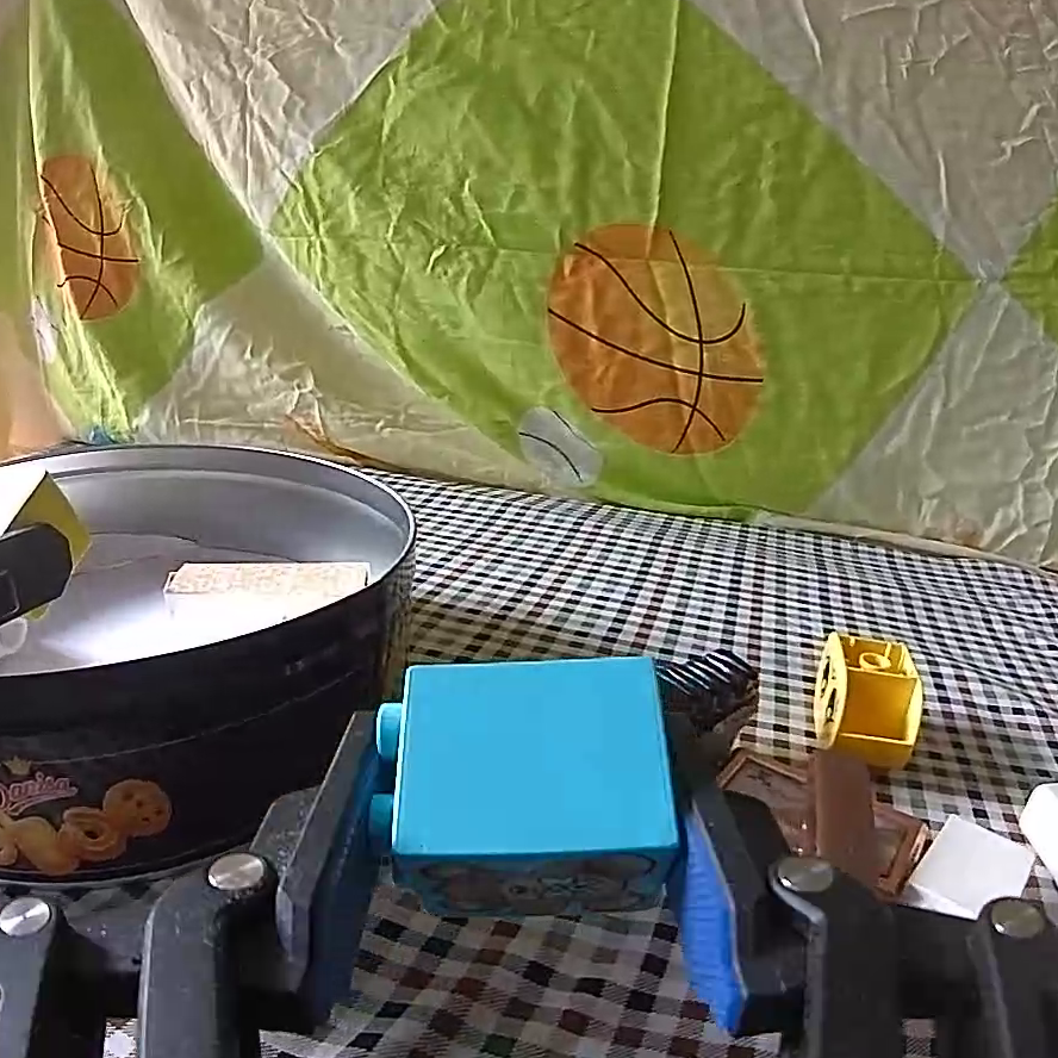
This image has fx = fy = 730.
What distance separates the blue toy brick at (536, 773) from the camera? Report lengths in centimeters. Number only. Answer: 9.6
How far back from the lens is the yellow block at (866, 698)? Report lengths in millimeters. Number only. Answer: 237
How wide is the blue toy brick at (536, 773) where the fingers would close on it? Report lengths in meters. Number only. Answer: 0.037
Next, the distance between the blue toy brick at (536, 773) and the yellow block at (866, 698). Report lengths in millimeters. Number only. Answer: 189
